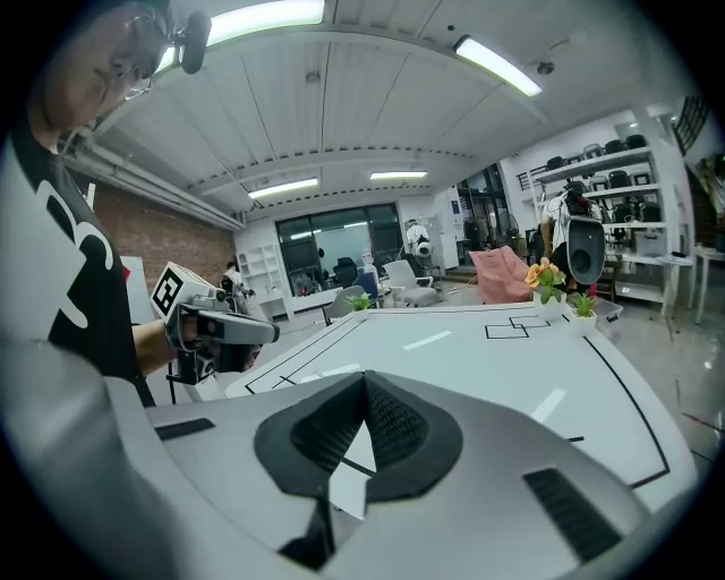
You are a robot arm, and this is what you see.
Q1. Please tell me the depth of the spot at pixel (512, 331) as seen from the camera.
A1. About 13.0 inches

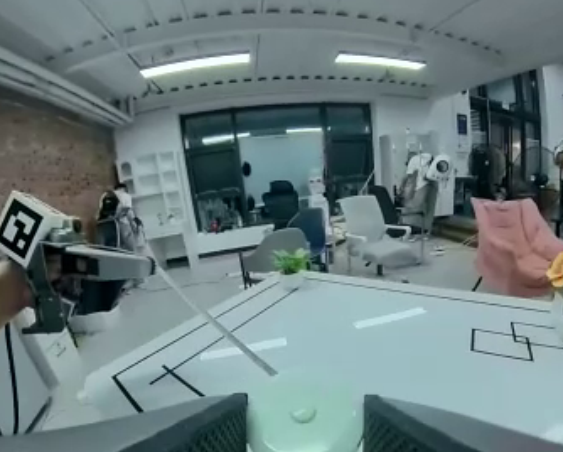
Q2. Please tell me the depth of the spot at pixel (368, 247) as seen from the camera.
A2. About 86.1 inches

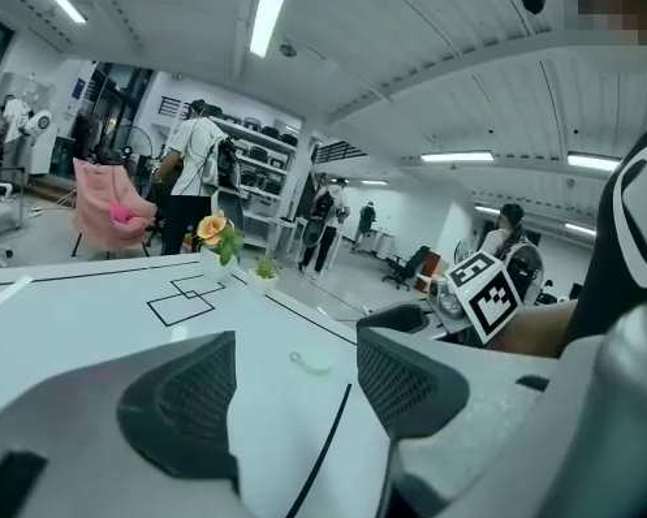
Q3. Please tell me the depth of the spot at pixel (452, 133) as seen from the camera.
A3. About 101.8 inches

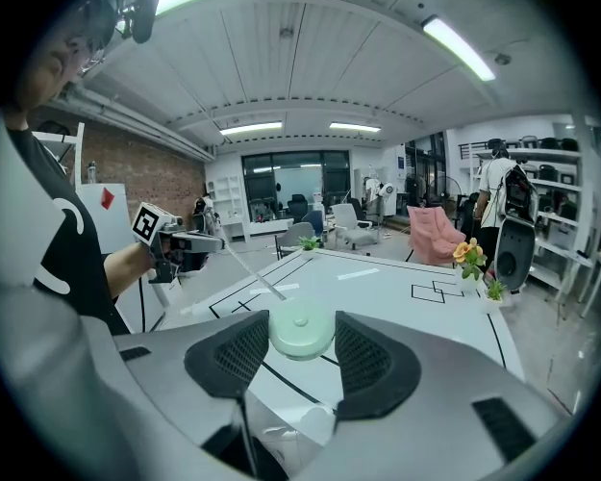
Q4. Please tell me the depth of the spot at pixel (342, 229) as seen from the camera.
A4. About 83.7 inches

